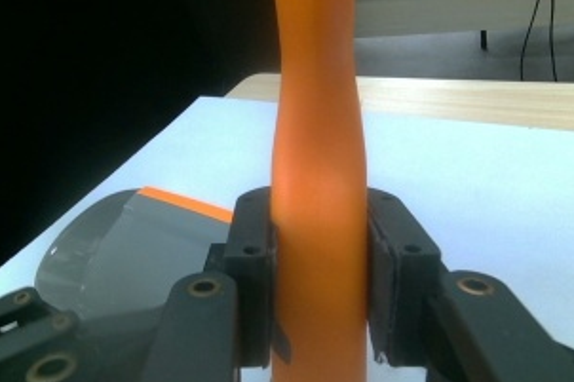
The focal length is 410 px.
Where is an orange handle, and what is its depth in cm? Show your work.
Pixel: (318, 160)
Endpoints: (272, 197), (365, 197)
Apparent size = 365 - 272 = 93 px
Physical size ≈ 2.0 cm
Depth = focal length * physical size / apparent size = 410 * 2.0 / 93 = 8.8 cm
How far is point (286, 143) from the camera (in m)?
0.09
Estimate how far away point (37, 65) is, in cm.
68.9
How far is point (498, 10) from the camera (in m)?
1.23
